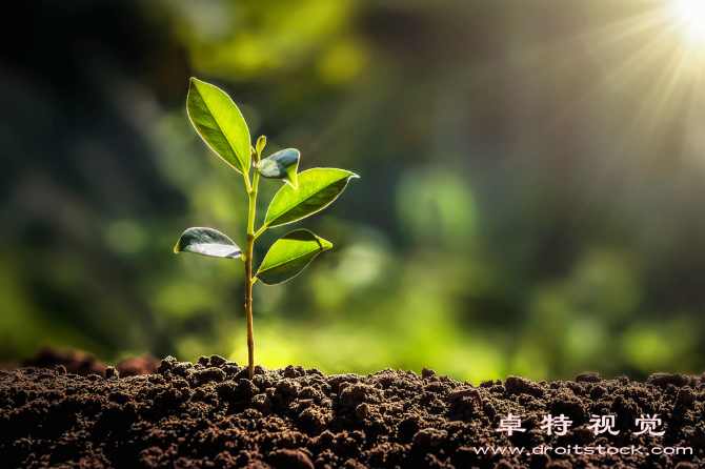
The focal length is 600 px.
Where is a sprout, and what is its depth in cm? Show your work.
Position in the image: (281, 208)
Edge pixels: (218, 88), (252, 376)
Size in the image = √((252 - 218)² + (376 - 88)²) = 290 px
Actual size ≈ 14.4 cm
Depth = focal length · actual size / size in the image = 600 · 14.4 / 290 = 29.8 cm
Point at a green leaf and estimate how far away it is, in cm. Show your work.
Position in the image: (219, 123)
Edge pixels: (192, 78), (248, 169)
Size in the image = √((248 - 192)² + (169 - 78)²) = 107 px
Actual size ≈ 5.3 cm
Depth = focal length · actual size / size in the image = 600 · 5.3 / 107 = 29.7 cm
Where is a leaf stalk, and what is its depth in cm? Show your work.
Position in the image: (249, 269)
Edge pixels: (249, 376), (256, 156)
Size in the image = √((256 - 249)² + (376 - 156)²) = 220 px
Actual size ≈ 11.1 cm
Depth = focal length · actual size / size in the image = 600 · 11.1 / 220 = 30.3 cm
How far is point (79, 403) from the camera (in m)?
0.284
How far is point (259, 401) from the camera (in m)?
0.282
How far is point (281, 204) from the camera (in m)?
0.303
